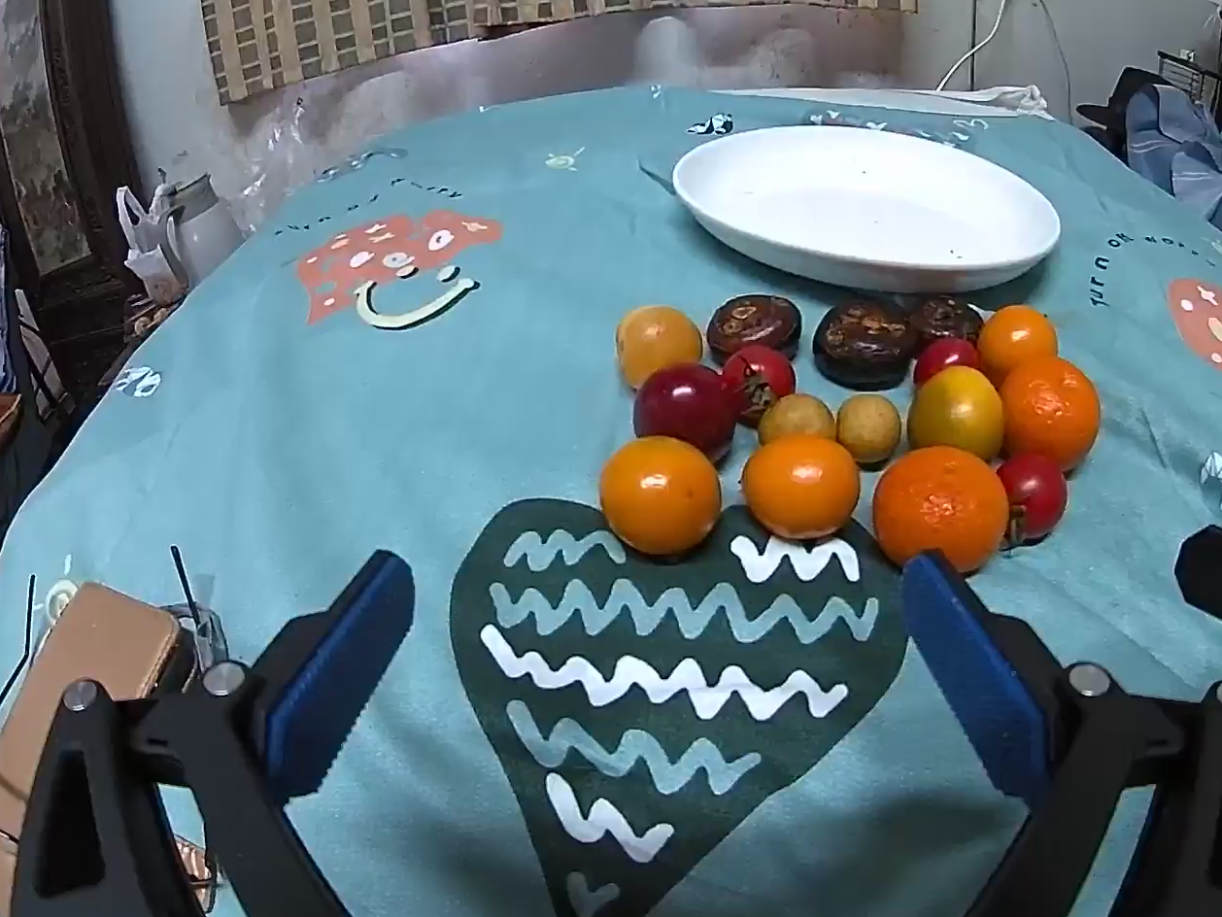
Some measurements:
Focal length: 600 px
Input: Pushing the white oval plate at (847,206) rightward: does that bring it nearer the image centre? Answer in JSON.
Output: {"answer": "no"}
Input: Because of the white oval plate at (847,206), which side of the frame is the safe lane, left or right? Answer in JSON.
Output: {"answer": "left"}
